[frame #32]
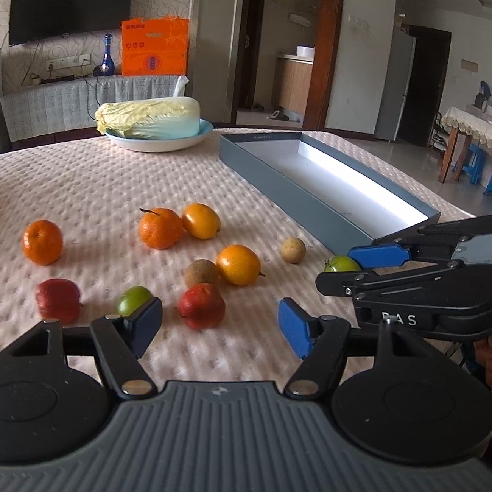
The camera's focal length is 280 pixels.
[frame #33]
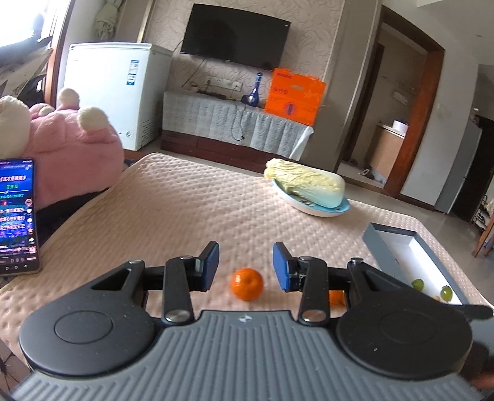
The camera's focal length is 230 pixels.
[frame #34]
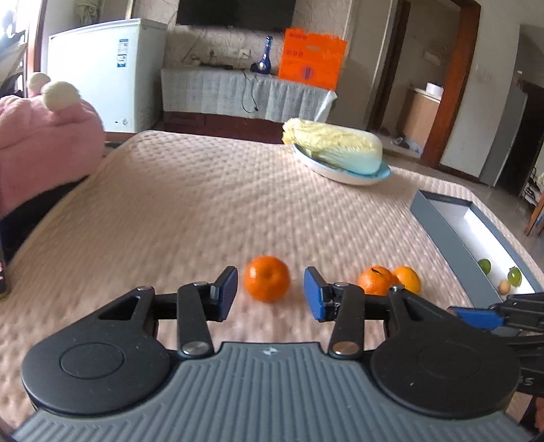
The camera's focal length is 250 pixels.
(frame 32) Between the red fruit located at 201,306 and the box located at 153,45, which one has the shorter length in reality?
red fruit
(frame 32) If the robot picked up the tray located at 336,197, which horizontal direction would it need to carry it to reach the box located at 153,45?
left
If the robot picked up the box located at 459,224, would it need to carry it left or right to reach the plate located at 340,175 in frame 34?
left
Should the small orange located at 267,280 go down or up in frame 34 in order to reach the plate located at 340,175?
up
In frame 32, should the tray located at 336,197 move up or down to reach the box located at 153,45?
up
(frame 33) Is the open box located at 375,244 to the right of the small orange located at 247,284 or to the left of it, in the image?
right
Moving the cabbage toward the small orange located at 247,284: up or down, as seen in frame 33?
down
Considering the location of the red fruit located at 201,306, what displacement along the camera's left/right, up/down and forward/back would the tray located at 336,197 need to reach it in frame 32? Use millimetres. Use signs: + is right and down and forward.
-172, 100, -194
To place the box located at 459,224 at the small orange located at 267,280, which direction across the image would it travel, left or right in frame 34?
left
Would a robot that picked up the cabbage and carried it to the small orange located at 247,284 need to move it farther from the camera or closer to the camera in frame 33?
closer
